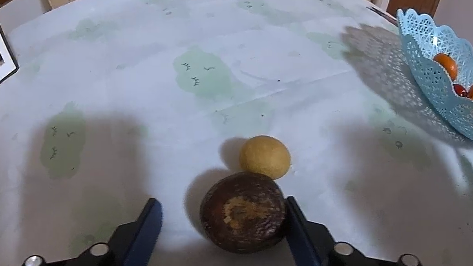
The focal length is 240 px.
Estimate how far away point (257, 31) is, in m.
0.237
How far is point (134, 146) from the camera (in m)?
0.149
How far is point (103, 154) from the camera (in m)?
0.146
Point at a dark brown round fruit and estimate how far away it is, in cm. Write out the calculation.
Pixel: (242, 210)
Edges: (203, 228), (283, 199)
Span in pixels = sqrt((283 - 203)^2 + (228 - 199)^2) = 85 px
Physical span ≈ 3.9 cm
Depth = focal length * physical span / span in pixels = 240 * 3.9 / 85 = 11.0 cm
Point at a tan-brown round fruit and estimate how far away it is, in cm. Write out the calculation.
Pixel: (263, 154)
Edges: (241, 148), (290, 163)
Span in pixels = sqrt((290 - 241)^2 + (163 - 148)^2) = 51 px
Physical span ≈ 2.7 cm
Depth = focal length * physical span / span in pixels = 240 * 2.7 / 51 = 12.7 cm
